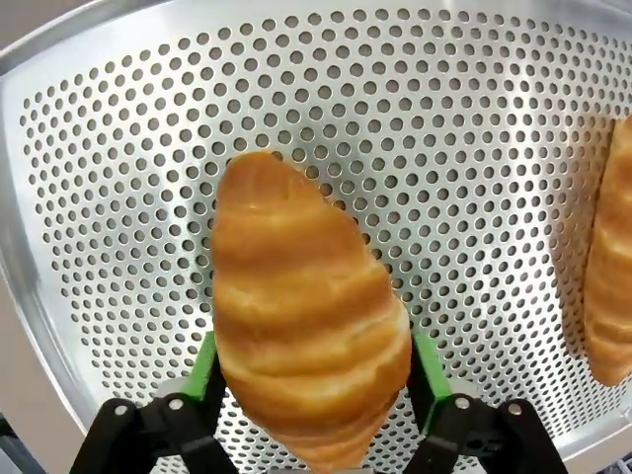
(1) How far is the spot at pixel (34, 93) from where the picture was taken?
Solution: Around 4.3in.
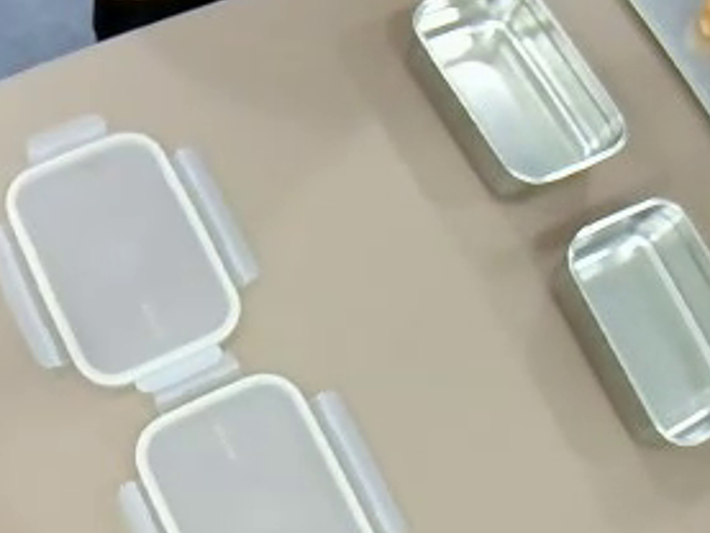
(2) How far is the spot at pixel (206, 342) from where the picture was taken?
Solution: Around 26.2in.
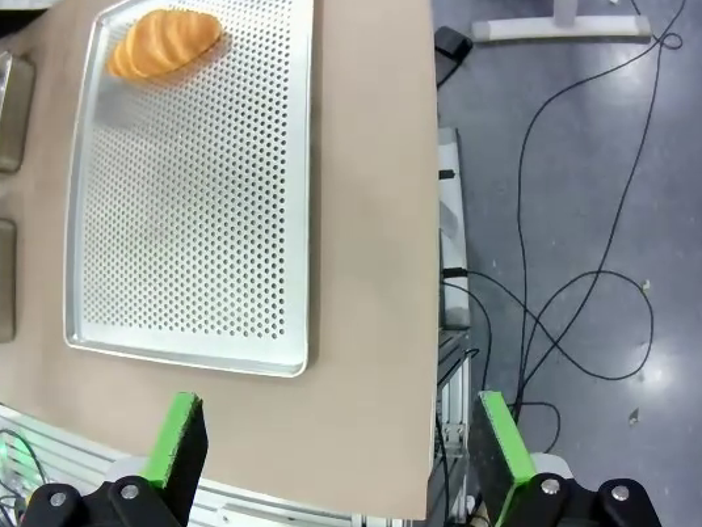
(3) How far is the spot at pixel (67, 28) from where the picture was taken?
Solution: Around 20.4in.
